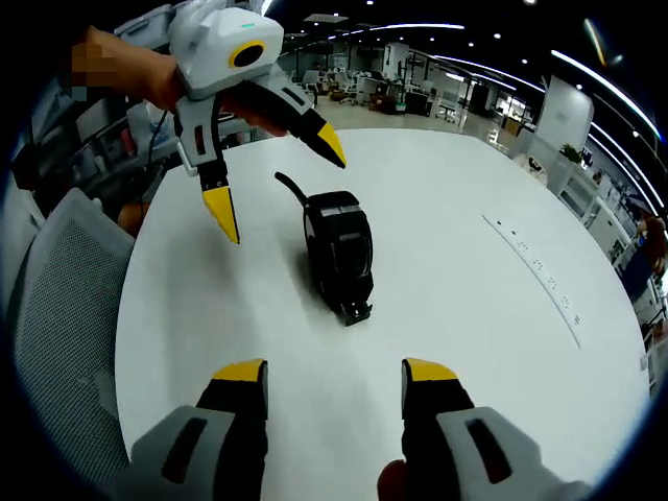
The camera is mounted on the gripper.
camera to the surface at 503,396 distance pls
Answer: Roughly 0.136 metres.
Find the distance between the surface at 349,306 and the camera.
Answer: Roughly 0.187 metres.
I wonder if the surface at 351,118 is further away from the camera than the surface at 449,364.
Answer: Yep.
